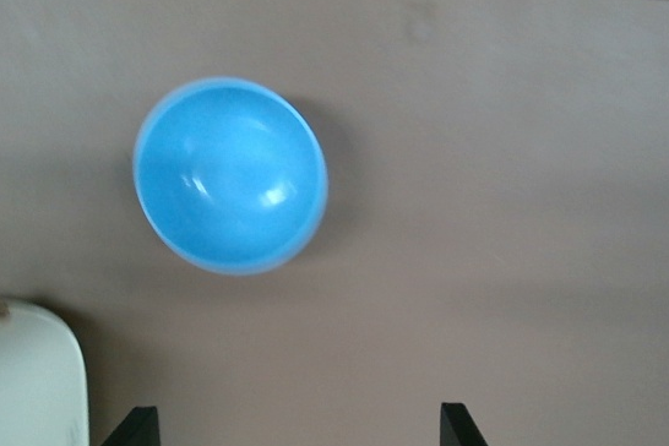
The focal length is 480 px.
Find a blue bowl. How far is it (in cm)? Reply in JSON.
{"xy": [232, 179], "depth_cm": 37.9}
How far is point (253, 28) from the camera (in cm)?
36.1
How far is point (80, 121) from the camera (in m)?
0.382
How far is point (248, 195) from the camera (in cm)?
38.2
